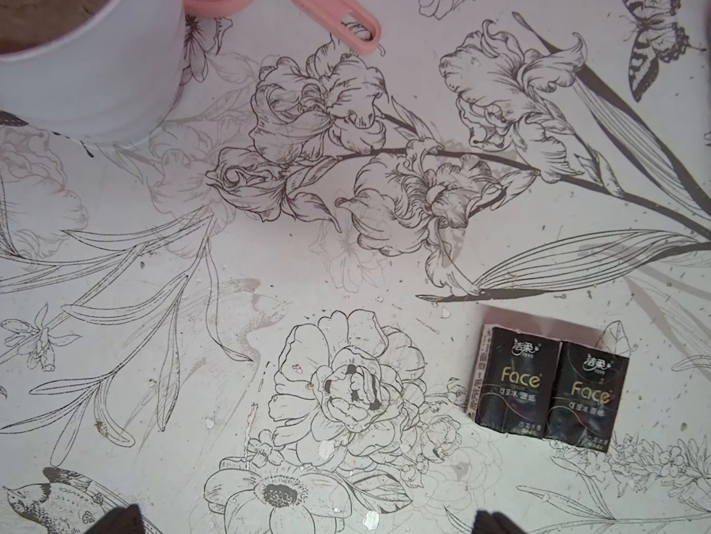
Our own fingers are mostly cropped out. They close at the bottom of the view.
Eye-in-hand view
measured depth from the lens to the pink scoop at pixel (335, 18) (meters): 0.244
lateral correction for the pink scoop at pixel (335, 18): right
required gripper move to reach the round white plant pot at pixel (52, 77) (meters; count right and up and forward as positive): (-0.095, 0.100, 0.099)
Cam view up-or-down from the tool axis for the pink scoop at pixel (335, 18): up
